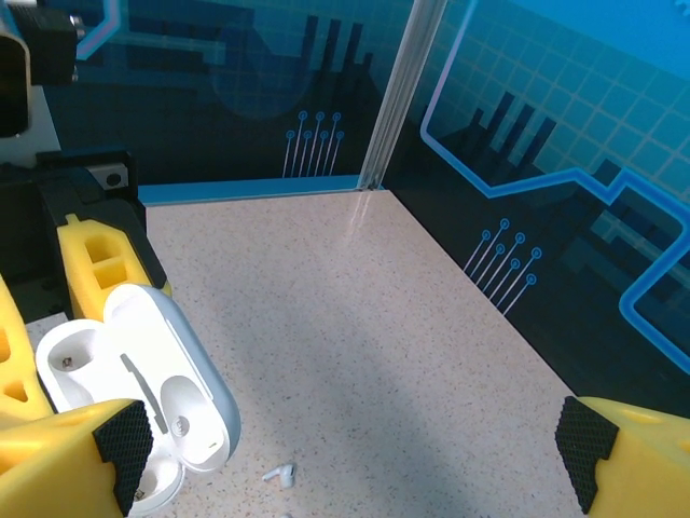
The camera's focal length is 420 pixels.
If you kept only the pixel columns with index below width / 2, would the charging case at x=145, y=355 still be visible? Yes.
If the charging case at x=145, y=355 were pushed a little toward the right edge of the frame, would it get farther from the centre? No.
